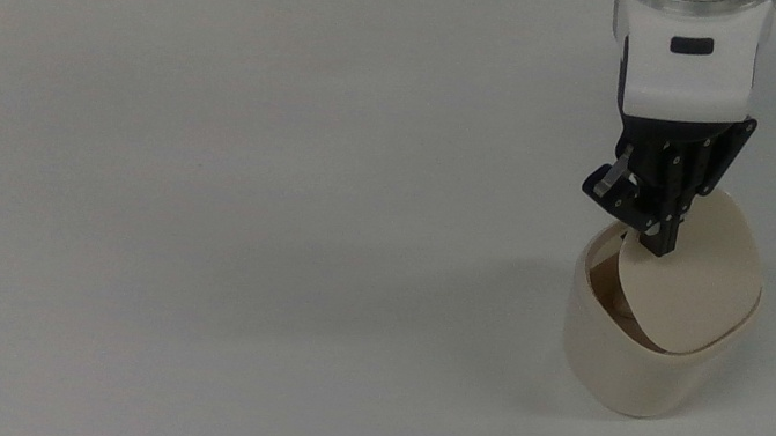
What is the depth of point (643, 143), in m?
0.627
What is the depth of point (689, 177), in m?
0.671
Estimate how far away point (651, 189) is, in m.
0.677
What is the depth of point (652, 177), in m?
0.653
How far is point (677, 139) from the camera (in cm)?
61.0
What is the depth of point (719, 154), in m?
0.685
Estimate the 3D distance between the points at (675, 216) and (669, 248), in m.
0.030
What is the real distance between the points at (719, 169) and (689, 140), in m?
0.091
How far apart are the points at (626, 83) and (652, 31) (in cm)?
3.3
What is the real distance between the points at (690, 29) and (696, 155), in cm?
12.7
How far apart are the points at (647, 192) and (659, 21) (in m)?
0.162
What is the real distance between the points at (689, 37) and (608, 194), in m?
0.130
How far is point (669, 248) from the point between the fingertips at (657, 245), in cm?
1.2
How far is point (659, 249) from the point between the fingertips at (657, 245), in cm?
1.5
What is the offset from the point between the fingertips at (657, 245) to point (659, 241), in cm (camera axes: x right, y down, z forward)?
-0.2, -0.1, -1.9
